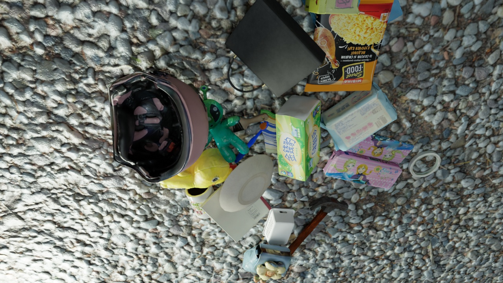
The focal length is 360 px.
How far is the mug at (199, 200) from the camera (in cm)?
101.6
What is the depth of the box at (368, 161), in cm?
103.0
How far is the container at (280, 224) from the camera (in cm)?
114.1
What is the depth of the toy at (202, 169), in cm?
93.0
